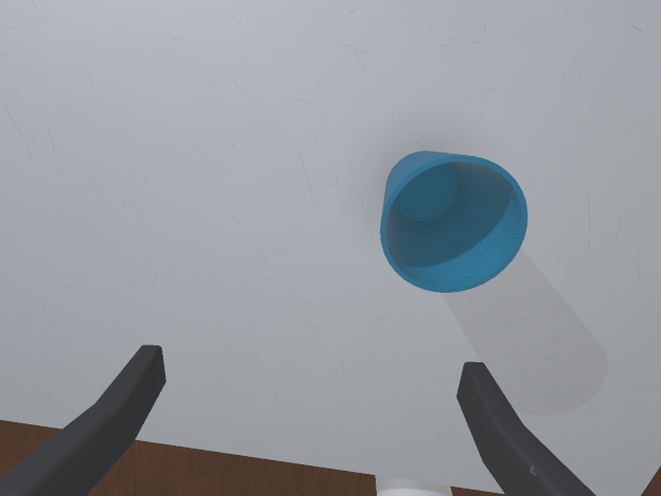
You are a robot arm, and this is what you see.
Operator: the cup at [451, 220] or the point at [389, 203] nearer to camera
Answer in a sentence.
Robot: I'd say the point at [389, 203].
Operator: Estimate depth: the point at [187, 401]. Report lengths in inches. Answer in a sentence.
Robot: The point at [187, 401] sits about 15.6 in away.
Operator: Could you check if the point at [603, 97] is closer to the camera than 5.2 in? Reply YES or NO.
Robot: NO.
Operator: How far off is the point at [166, 226] from whoever took this picture? Report lengths in inches. Answer in a sentence.
Robot: That's 13.0 in.
